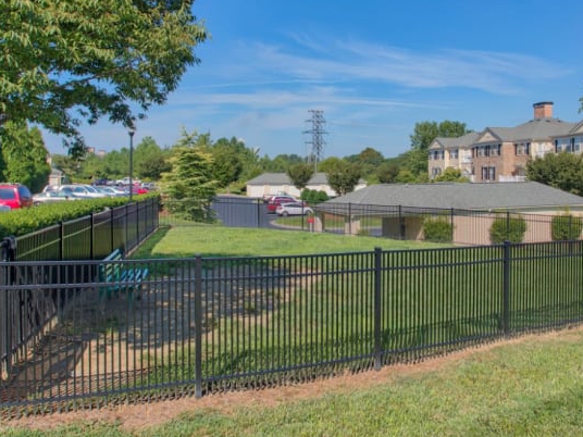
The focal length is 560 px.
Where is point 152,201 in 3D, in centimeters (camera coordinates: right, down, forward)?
(-532, -71, 2225)

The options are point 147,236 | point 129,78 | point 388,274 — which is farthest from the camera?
point 147,236

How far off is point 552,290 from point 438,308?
6.47 ft

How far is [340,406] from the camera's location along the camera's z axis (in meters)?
5.20

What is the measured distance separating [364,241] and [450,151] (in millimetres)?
55063

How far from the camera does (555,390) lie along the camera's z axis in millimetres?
5382

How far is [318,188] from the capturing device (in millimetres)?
71960

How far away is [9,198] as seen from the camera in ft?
89.8

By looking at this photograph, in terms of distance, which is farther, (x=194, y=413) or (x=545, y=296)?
(x=545, y=296)

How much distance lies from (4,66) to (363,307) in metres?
4.50

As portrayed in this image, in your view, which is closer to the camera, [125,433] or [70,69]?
[125,433]

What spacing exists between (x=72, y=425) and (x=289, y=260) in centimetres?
239

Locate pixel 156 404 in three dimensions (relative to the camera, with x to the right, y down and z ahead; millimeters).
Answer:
(-1212, 1681, 5391)

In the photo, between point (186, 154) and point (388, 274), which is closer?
point (388, 274)

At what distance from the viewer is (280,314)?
20.3ft

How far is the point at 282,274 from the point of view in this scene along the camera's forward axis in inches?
222

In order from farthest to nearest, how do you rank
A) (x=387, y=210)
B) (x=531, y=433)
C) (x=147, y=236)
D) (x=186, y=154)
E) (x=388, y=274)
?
(x=186, y=154) → (x=387, y=210) → (x=147, y=236) → (x=388, y=274) → (x=531, y=433)

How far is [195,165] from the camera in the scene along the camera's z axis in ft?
101

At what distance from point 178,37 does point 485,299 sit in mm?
5255

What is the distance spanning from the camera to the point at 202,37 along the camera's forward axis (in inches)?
307

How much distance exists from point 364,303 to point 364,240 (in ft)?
44.3

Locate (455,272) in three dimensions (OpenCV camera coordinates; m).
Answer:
(2.02, 0.65, 6.79)

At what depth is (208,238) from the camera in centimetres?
2059
